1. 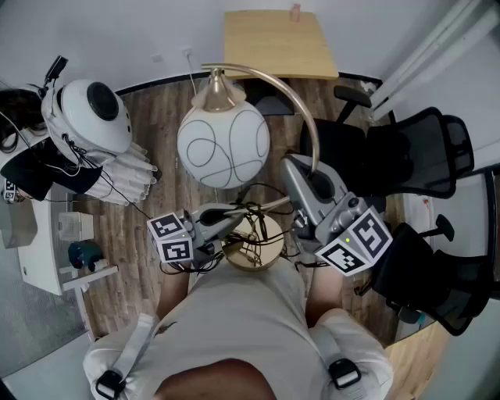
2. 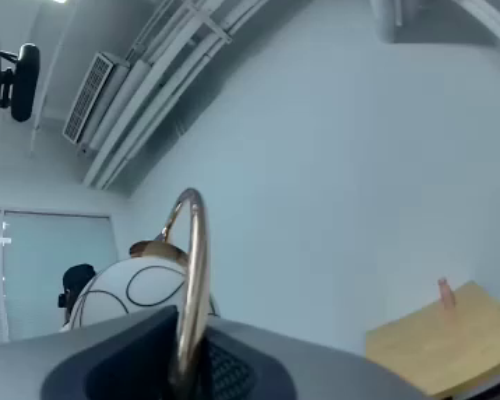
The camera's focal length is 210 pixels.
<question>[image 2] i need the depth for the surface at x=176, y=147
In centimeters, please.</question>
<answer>187 centimetres.</answer>
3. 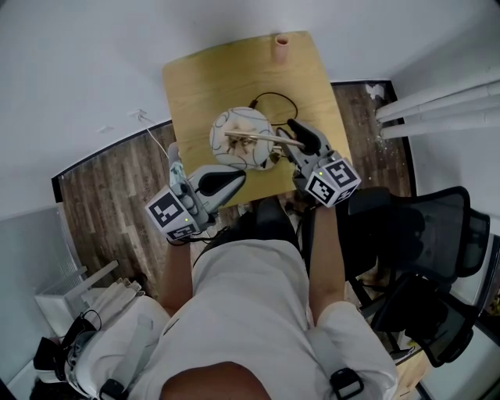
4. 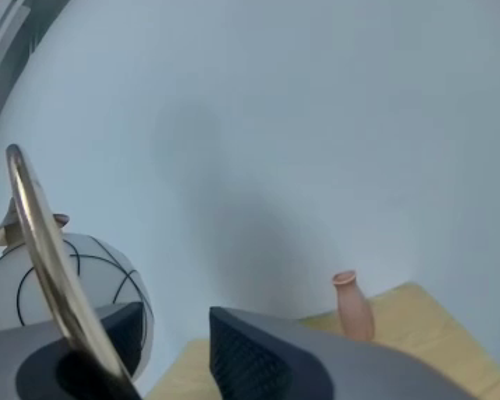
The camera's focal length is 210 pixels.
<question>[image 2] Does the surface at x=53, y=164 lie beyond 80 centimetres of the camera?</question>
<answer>Yes.</answer>
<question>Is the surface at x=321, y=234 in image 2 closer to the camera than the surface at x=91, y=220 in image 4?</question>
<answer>No.</answer>
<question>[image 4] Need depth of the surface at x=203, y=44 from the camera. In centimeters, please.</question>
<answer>54 centimetres.</answer>
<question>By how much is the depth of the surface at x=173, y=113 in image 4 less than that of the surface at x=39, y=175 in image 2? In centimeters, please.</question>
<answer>82 centimetres.</answer>
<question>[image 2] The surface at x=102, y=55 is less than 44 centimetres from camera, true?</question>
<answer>No.</answer>
